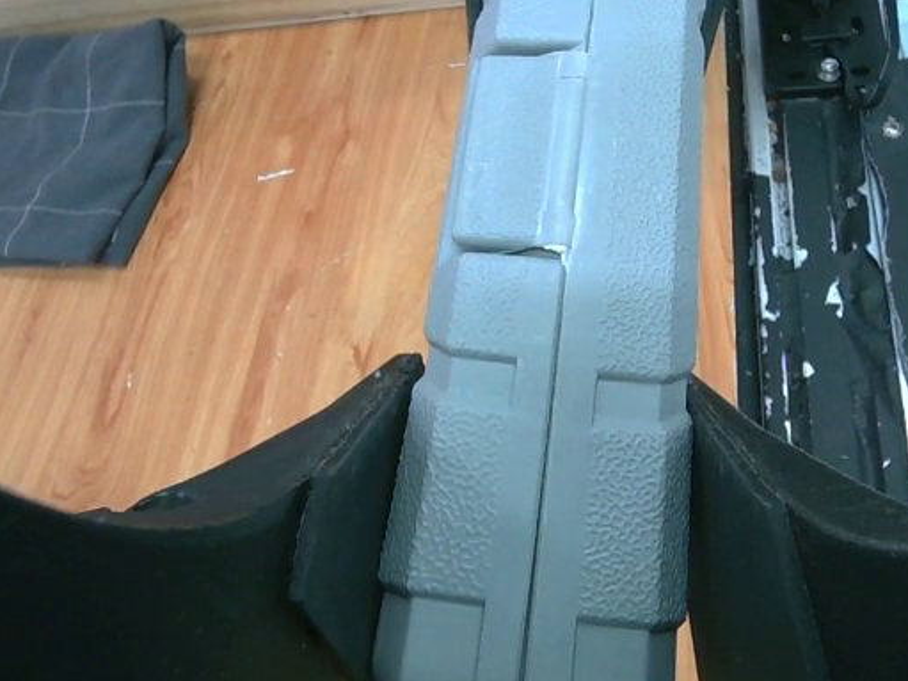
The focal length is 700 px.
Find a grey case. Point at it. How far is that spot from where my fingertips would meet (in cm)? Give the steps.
Where the fingertips would meet: at (544, 377), depth ≈ 14.9 cm
Grey case: at (533, 569), depth ≈ 9.9 cm
Forward = object depth − fingertip depth = 9.9 − 14.9 = -5.0 cm
Right of the fingertips ≈ -0.1 cm
Down from the fingertips ≈ 2.1 cm
Distance = √(forward² + right² + down²) = √((-5.0)² + (-0.1)² + 2.1²) = 5.4 cm
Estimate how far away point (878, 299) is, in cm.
34.4
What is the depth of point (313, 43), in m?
0.51
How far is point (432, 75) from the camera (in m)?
0.47
